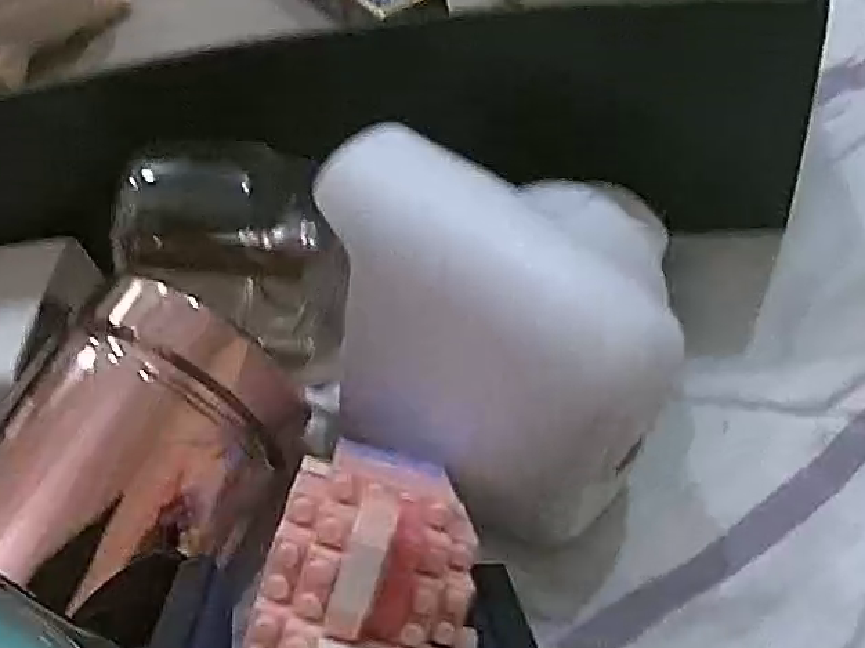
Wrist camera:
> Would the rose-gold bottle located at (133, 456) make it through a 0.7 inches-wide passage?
nope
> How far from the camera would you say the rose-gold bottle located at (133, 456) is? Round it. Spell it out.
five inches
